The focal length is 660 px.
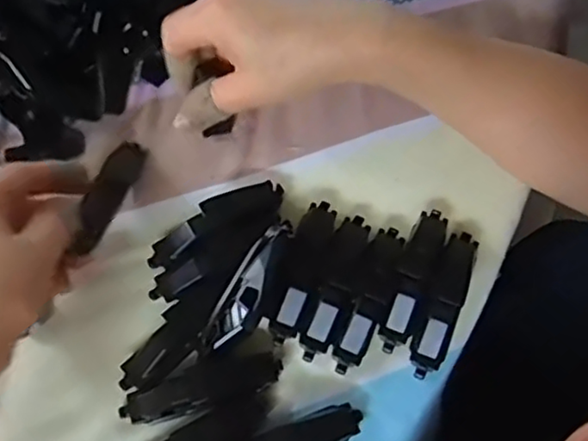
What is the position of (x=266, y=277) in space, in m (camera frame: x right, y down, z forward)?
(-0.014, 0.029, 0.335)

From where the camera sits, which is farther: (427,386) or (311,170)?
(311,170)

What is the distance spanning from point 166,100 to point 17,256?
15.9 centimetres

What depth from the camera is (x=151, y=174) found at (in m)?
0.389

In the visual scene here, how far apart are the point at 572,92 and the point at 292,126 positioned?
0.522 feet

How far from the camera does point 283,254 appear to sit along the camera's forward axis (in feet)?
1.118

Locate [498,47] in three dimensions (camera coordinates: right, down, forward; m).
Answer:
(0.111, -0.094, 0.354)

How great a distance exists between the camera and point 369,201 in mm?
380

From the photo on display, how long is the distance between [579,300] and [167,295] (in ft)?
0.840

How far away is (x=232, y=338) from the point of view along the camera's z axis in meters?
0.334

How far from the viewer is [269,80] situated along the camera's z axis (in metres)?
0.339

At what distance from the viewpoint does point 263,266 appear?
0.336m

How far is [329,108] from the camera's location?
1.290ft

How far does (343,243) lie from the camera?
1.174 feet

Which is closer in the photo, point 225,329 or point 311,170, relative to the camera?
point 225,329

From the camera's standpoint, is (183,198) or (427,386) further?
(183,198)

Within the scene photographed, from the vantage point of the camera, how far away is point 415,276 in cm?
34.0

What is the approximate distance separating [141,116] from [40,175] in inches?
3.64

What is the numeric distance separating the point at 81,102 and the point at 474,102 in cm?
23.0

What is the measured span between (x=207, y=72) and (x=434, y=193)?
0.484 ft

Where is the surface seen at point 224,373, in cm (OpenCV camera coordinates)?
(-3.5, 7.7, 33.2)
